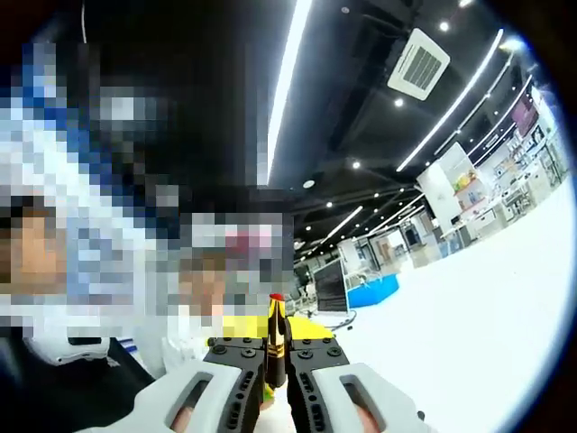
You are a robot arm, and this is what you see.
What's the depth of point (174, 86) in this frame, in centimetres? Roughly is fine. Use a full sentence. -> The range from the camera to point (174, 86) is 116 cm.
